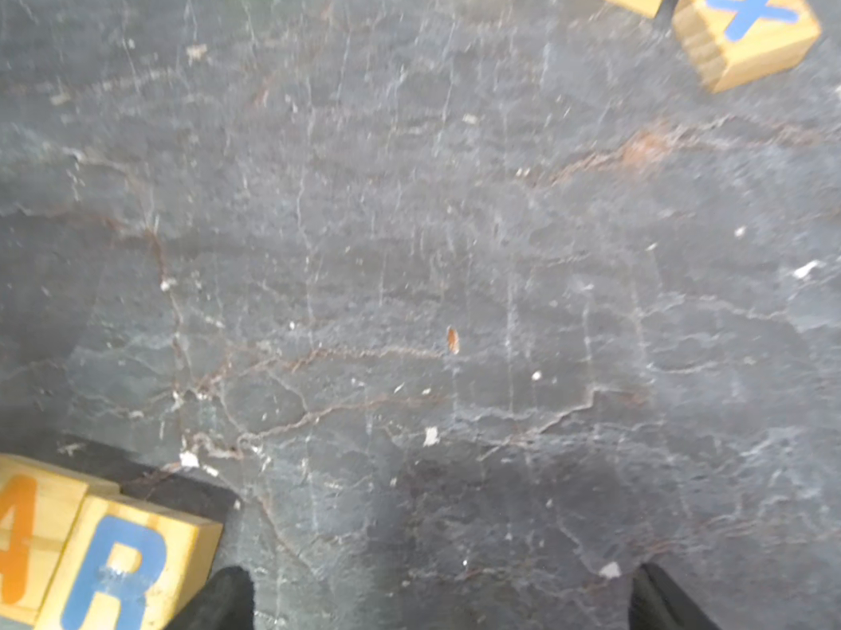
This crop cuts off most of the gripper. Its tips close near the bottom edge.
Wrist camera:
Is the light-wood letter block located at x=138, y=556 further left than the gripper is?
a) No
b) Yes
b) Yes

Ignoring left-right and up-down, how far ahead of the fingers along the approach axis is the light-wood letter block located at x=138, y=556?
2.4cm.

